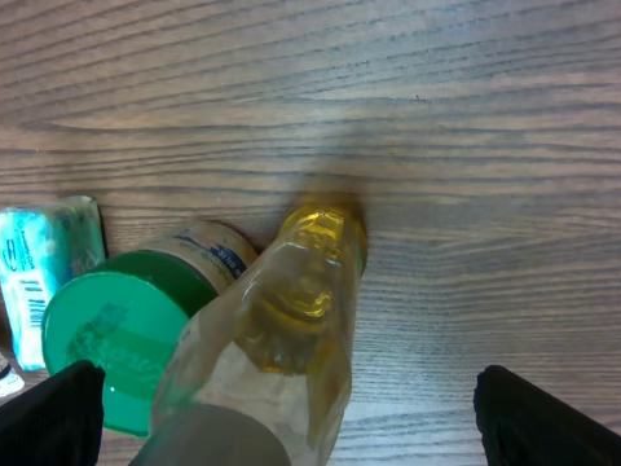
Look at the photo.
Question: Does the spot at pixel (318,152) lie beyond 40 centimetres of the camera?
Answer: No

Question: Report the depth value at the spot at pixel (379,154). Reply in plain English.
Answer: The spot at pixel (379,154) is at a depth of 19.9 centimetres.

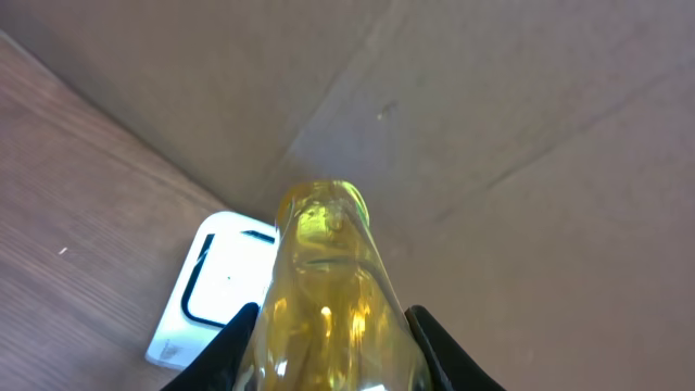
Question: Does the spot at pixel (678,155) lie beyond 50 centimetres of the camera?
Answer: No

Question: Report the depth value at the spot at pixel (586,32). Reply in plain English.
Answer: The spot at pixel (586,32) is at a depth of 18.5 centimetres.

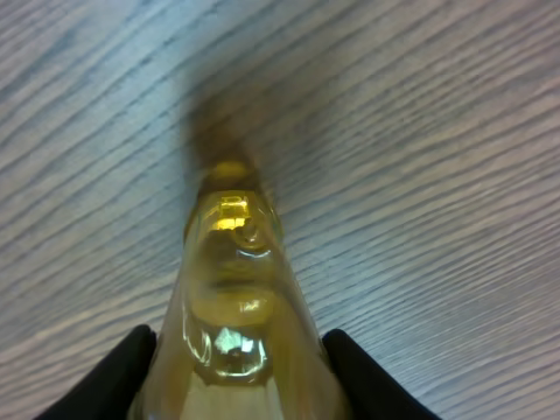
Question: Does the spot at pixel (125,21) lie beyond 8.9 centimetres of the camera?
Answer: Yes

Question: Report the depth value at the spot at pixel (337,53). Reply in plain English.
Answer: The spot at pixel (337,53) is at a depth of 17.5 centimetres.

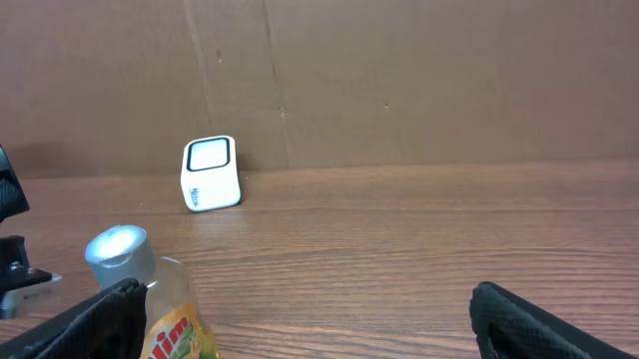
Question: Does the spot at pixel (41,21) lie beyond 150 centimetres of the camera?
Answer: No

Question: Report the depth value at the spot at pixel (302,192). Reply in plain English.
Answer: The spot at pixel (302,192) is at a depth of 56.0 centimetres.

